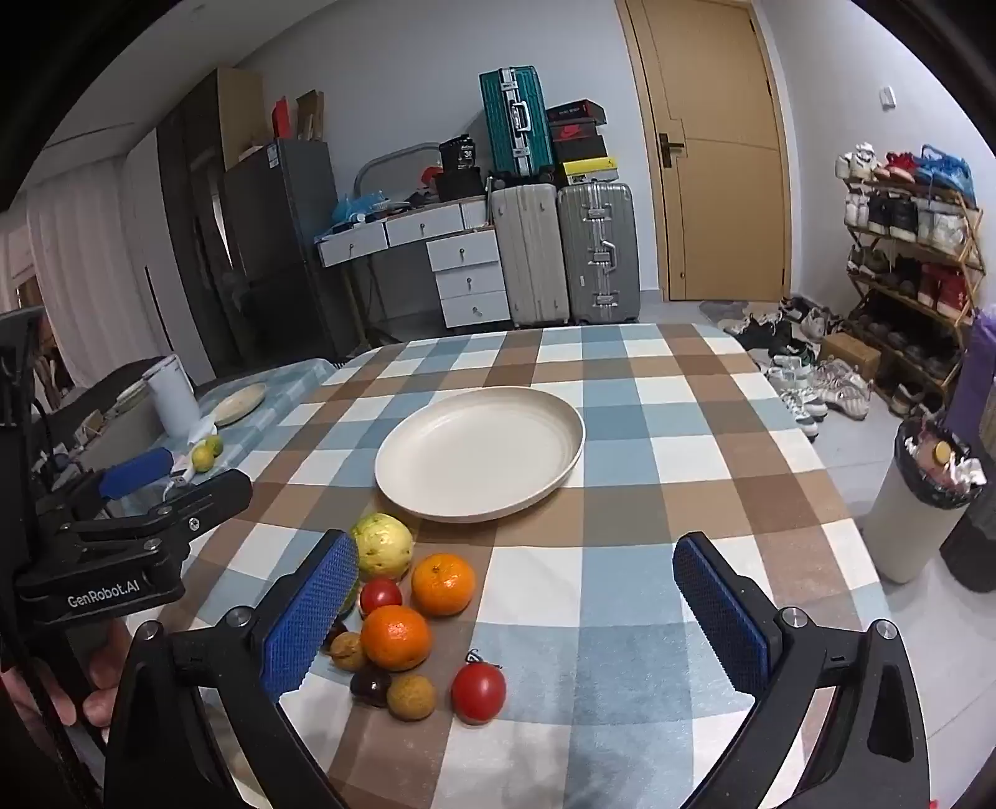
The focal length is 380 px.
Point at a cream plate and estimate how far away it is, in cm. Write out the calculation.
Location: (475, 456)
Opposite edges: (376, 480), (584, 430)
Size in pixels = sqrt((584 - 376)^2 + (480 - 430)^2) = 214 px
Actual size: about 19.7 cm
Distance = focal length * actual size / size in pixels = 380 * 19.7 / 214 = 35.0 cm
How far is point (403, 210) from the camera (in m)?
1.761
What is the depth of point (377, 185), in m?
1.888
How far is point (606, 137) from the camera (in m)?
1.660
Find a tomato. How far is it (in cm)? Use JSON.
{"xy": [378, 591], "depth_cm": 22.2}
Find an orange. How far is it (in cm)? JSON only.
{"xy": [396, 636], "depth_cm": 18.5}
